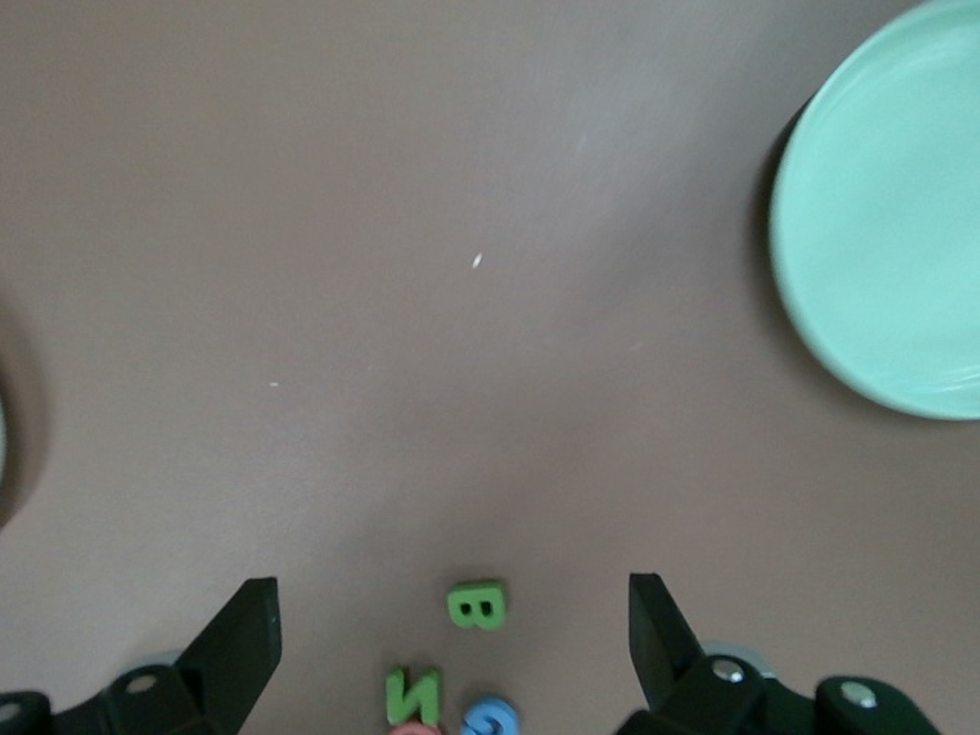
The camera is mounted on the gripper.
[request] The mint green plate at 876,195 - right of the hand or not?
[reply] yes
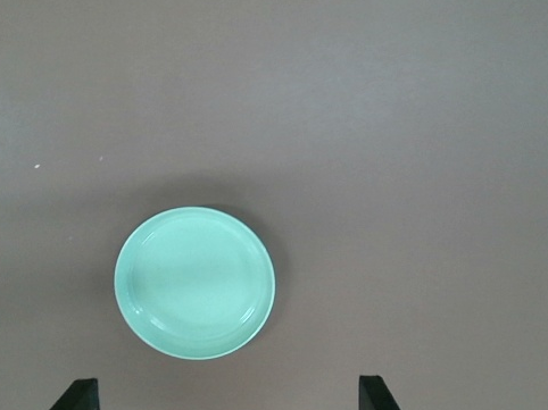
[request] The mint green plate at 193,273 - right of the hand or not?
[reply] no
